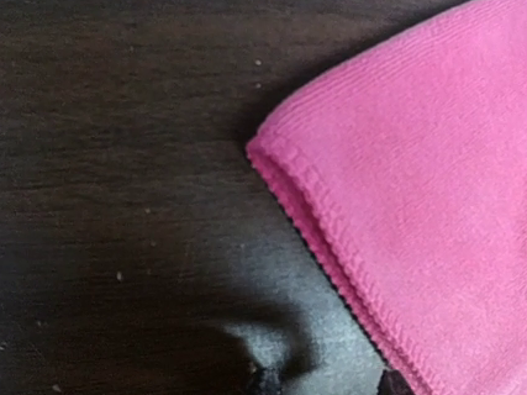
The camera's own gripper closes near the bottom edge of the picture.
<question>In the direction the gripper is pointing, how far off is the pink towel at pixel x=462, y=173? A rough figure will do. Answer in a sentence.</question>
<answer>To be level with the pink towel at pixel x=462, y=173, the gripper must still advance 6 centimeters.</answer>
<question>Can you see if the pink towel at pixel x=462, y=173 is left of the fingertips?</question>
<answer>no</answer>
